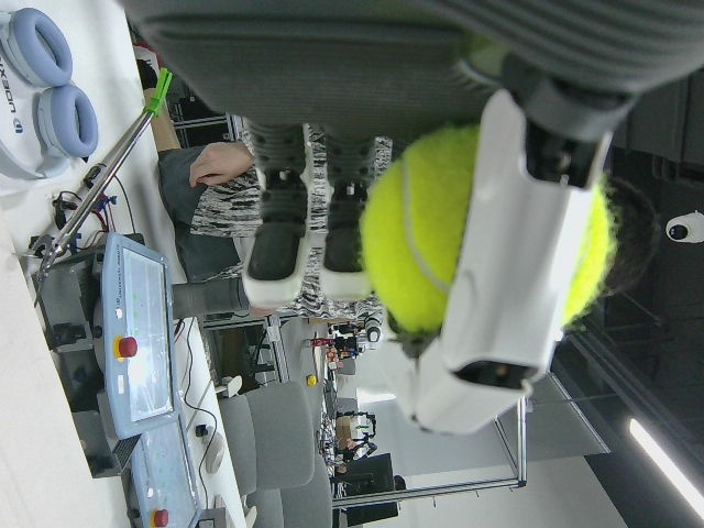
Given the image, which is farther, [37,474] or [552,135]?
[37,474]

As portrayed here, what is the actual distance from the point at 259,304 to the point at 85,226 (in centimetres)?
85.1

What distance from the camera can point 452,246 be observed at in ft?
0.313

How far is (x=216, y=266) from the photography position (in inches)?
53.34

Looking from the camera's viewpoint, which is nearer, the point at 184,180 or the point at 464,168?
the point at 464,168

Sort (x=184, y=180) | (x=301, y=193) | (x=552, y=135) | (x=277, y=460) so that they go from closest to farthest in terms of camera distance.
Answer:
(x=552, y=135) → (x=301, y=193) → (x=184, y=180) → (x=277, y=460)

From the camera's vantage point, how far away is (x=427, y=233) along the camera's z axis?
0.318ft

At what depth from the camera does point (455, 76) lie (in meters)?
0.086

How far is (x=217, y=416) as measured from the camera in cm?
141.2

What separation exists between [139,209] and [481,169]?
3.863ft

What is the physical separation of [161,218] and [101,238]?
372 mm

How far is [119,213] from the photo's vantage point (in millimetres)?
1029

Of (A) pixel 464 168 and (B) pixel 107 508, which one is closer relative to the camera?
(A) pixel 464 168

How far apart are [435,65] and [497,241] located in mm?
31

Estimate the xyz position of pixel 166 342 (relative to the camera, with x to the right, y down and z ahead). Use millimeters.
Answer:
(-338, 146, 919)

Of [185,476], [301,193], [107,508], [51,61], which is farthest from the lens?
[185,476]

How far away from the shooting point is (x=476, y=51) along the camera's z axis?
0.078 metres

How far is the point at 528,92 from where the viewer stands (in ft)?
0.241

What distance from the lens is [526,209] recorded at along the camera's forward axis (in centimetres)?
7.6

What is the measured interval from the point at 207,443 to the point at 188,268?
46.1 centimetres

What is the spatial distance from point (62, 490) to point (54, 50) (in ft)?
1.896

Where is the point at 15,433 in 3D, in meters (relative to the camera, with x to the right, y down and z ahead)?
(-0.351, 0.179, 0.527)

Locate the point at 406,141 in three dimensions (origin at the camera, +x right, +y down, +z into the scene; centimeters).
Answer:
(1.2, -2.7, 11.3)
